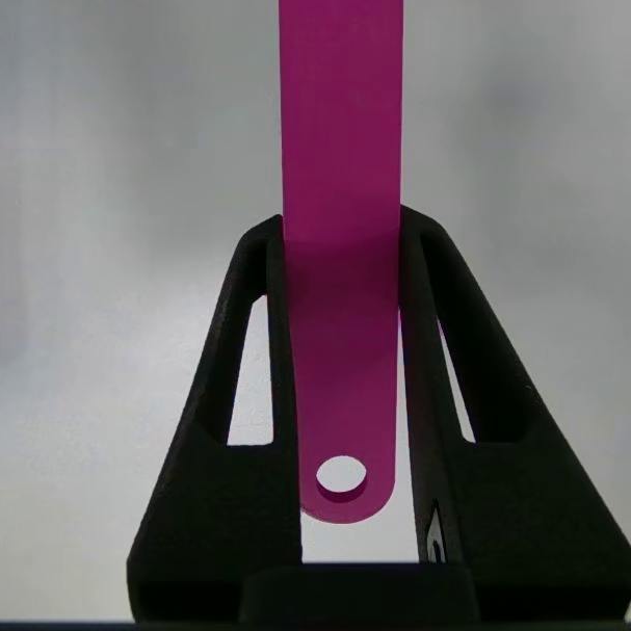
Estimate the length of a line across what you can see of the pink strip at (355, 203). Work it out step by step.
True size ~ 2.0 cm
Endpoints: (284, 203), (399, 203)
Apparent size = 399 - 284 = 115 px
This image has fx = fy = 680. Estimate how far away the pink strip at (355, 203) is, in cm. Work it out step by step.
Distance from the camera = focal length * true size / apparent size = 680 * 2.0 / 115 = 11.8 cm
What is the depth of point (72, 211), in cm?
18.3
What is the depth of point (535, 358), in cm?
20.0
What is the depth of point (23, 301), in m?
0.19
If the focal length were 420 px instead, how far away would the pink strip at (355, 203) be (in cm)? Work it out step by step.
Distance from the camera = focal length * true size / apparent size = 420 * 2.0 / 115 = 7.3 cm
